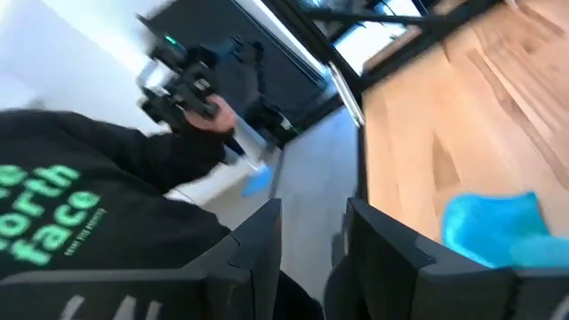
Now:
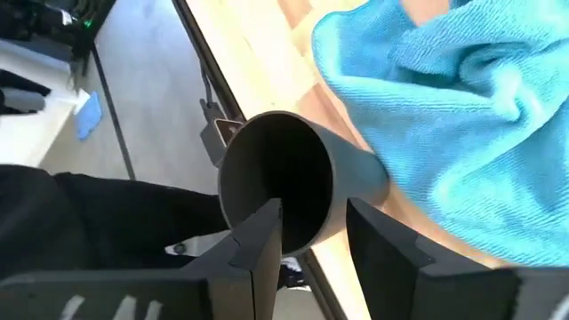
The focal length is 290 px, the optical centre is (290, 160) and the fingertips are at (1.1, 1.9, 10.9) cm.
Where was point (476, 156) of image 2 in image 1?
out of view
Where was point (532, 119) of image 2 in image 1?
out of view
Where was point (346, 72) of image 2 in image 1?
[459, 242]
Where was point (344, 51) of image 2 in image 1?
[469, 226]
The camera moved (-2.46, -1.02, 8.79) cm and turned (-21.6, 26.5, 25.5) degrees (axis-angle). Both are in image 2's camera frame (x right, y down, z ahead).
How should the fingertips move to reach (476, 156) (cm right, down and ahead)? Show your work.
In image 1: out of view, so can't triangulate
Depth ≈ 19.0 cm
Right of the camera = (x - centre x) × depth / focal length = (476 - 290) × 19.0 / 290 = 12.2 cm
Down from the camera = (y - centre y) × depth / focal length = (156 - 160) × 19.0 / 290 = -0.3 cm
Offset = (right, down, depth) - fingertips = (12.2, -0.3, 19.0) - (1.1, 1.9, 10.9) = (11.1, -2.2, 8.1) cm
Is that point where the fingertips would close? no
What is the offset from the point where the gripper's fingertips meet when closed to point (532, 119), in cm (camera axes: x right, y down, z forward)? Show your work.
In image 1: out of view, so can't triangulate
Depth ≈ 17.4 cm
Right of the camera ≈ 14.7 cm
Down from the camera ≈ -2.5 cm
Offset = (right, down, depth) - fingertips = (14.7, -2.5, 17.4) - (1.1, 1.9, 10.9) = (13.6, -4.4, 6.5) cm
Is that point where the fingertips would close? no
